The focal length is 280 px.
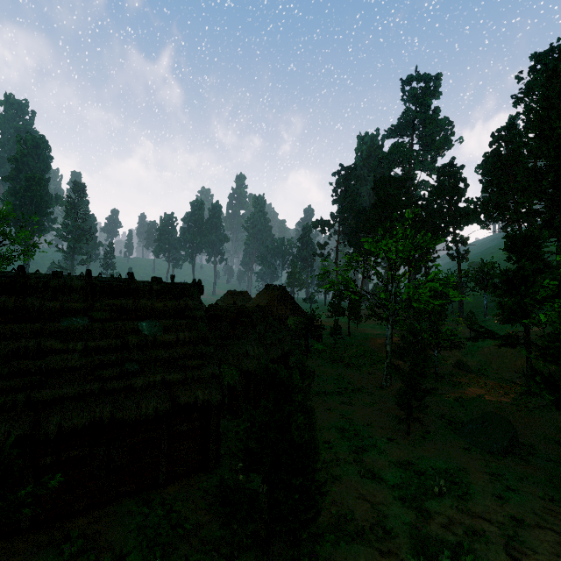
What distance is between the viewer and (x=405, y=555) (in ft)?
29.4

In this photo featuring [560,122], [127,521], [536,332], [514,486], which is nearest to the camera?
[127,521]

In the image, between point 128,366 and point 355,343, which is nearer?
point 128,366

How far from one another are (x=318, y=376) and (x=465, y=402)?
11281 millimetres

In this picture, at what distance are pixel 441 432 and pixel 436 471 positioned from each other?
4471 mm

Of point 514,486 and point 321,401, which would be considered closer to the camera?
point 514,486

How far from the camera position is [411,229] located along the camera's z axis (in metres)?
54.9

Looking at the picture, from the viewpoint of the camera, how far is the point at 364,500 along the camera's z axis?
11.2 meters

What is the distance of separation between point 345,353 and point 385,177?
41152mm

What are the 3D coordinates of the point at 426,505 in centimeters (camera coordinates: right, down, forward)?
(578, 890, 1110)

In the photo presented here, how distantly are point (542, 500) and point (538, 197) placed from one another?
3938 cm

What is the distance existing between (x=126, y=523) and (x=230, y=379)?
8873mm

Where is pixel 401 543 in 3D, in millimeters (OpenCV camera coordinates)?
(4051, 8789, 9359)

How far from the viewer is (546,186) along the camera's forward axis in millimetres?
34906

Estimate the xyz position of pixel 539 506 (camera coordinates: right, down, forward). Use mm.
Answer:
(10410, 9072, 11273)

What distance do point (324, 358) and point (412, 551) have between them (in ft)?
71.5

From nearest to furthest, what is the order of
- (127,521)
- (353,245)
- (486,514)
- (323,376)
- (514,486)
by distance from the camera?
(127,521), (486,514), (514,486), (323,376), (353,245)

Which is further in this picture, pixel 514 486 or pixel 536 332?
pixel 536 332

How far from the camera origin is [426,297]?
19.3 metres

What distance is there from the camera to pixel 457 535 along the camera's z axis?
32.1ft

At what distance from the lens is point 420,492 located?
11.8 metres

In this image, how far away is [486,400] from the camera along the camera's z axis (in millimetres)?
20031

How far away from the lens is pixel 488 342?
3438cm
